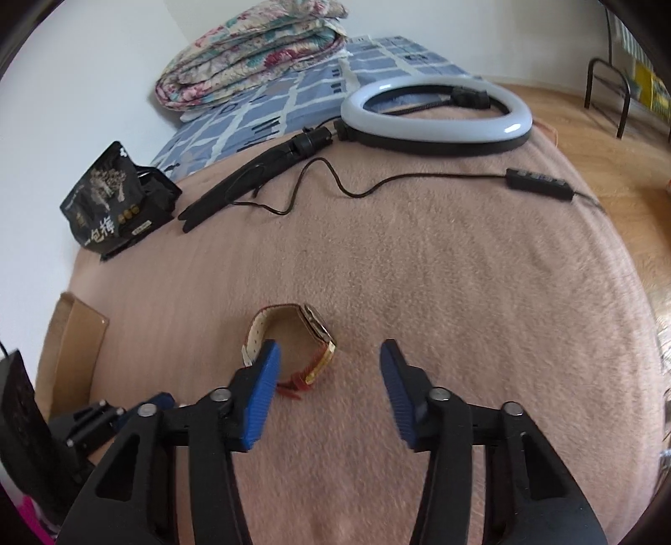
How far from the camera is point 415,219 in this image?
0.186 metres

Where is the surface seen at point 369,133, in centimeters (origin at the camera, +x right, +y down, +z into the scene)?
(4.1, -15.3, 23.8)

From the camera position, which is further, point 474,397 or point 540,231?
point 540,231

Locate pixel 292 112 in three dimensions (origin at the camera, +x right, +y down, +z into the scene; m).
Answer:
(-0.072, -0.317, 0.416)

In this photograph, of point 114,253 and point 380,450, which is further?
point 114,253

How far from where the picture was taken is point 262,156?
0.265m

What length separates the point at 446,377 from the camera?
123mm

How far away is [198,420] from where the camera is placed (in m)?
0.063

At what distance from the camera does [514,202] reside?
0.536ft

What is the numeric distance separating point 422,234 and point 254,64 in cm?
89.1

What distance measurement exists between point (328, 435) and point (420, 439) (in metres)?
0.080

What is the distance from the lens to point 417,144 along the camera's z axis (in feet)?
0.700

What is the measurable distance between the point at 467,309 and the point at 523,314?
0.125 feet

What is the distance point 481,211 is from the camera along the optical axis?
0.170 m

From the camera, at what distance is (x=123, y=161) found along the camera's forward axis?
0.237 m

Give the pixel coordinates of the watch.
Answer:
[302,336]

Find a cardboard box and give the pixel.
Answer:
[76,344]

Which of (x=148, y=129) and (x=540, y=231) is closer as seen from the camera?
(x=540, y=231)

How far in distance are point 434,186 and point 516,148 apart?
0.122 m
